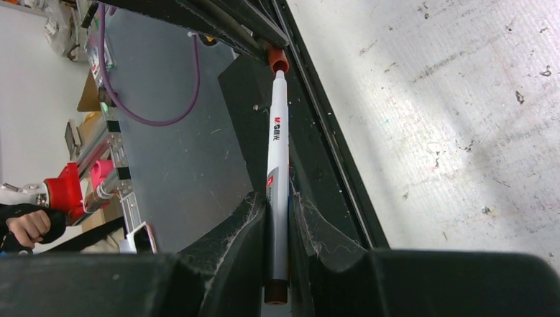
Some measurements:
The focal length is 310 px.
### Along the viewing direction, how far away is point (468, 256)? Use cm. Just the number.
3.2

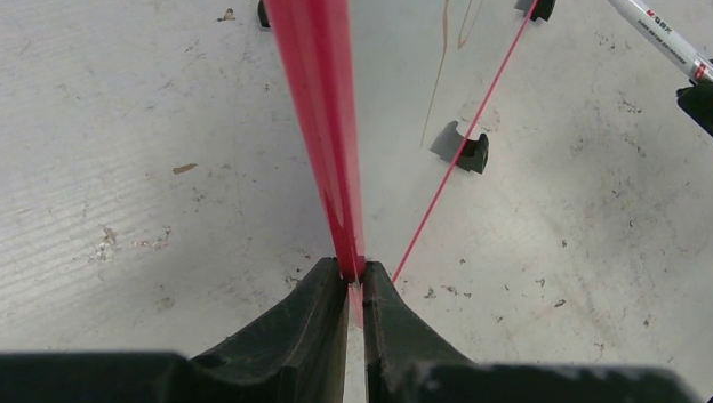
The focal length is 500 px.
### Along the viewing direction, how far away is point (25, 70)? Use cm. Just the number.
24.3

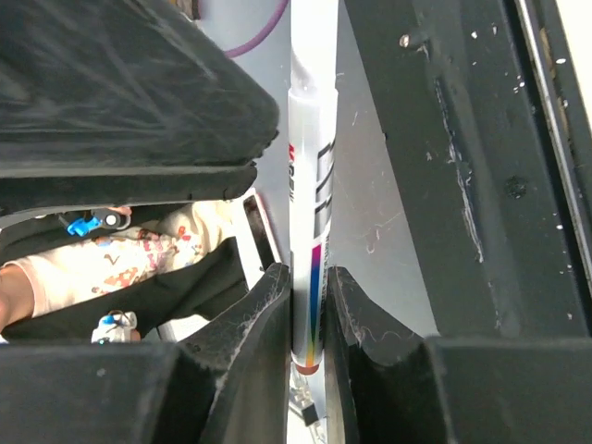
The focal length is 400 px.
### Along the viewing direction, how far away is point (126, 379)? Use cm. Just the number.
3.1

